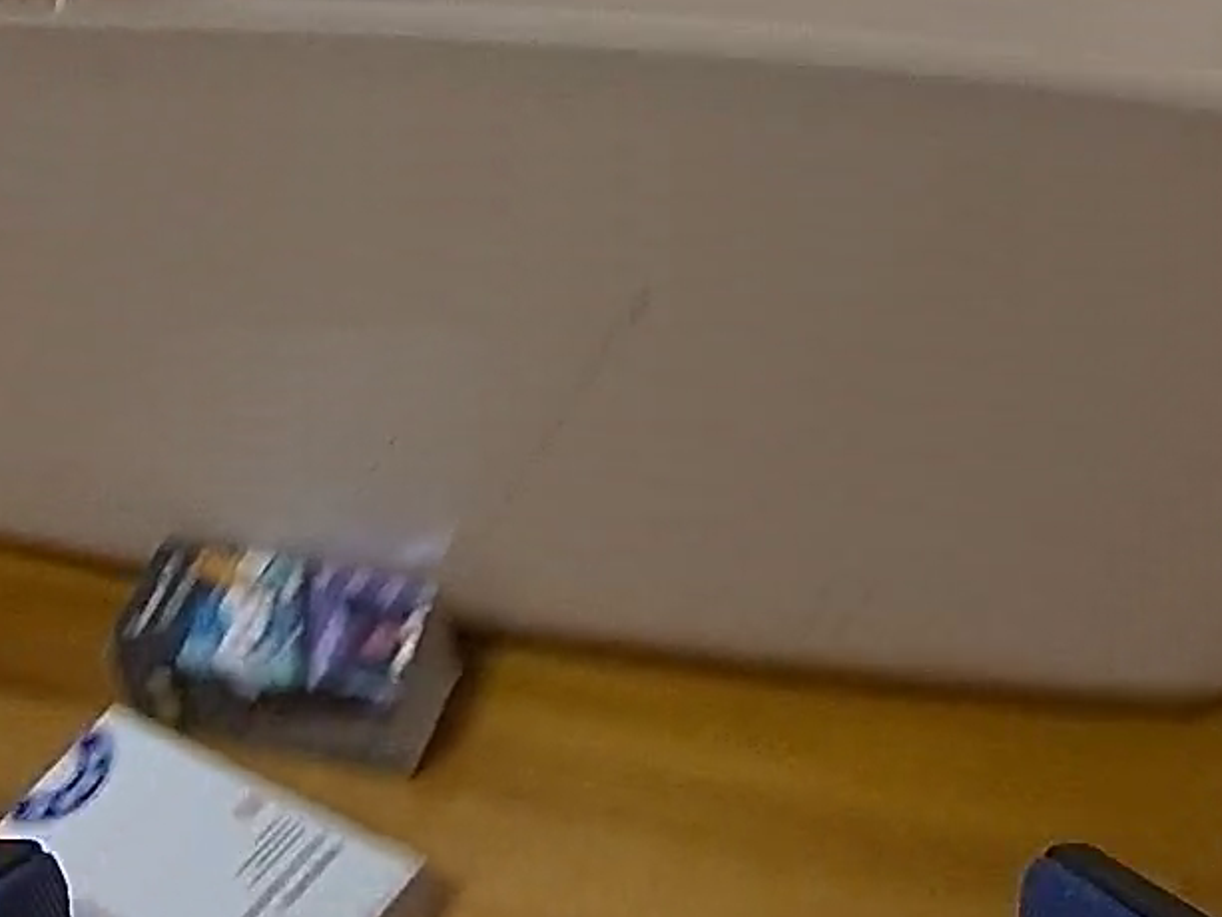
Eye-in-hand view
(1) For the log: distance between the white box at x=234, y=886 and the beige bin at x=636, y=230? (in mm)
Solution: 106
(2) Tell me the distance between the camera and the beige bin at x=636, y=230. (in mm)
Solution: 183
(3) Compared to 50 millimetres, is the dark box at x=288, y=648 wider? (Y/N)
Solution: N
(4) how long is the dark box at x=288, y=648
(in mm)
Solution: 56
(5) From this vantage point, how far off is the white box at x=234, y=886? (in mm)
Solution: 204
